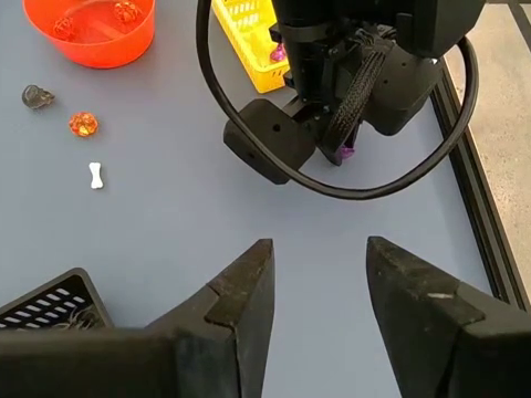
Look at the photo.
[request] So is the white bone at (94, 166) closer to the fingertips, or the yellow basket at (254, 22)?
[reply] The white bone
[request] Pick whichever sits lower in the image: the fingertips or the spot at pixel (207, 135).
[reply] The fingertips
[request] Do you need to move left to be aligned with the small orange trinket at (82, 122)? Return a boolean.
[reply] True
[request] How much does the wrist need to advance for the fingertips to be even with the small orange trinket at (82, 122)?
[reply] ~9.6 in
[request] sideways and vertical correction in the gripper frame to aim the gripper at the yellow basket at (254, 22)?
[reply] 1.6 in left / 3.8 in up
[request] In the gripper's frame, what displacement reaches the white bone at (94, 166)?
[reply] 7.2 in left / 1.3 in down / 8.7 in forward
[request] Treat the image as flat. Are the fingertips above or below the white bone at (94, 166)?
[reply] Below
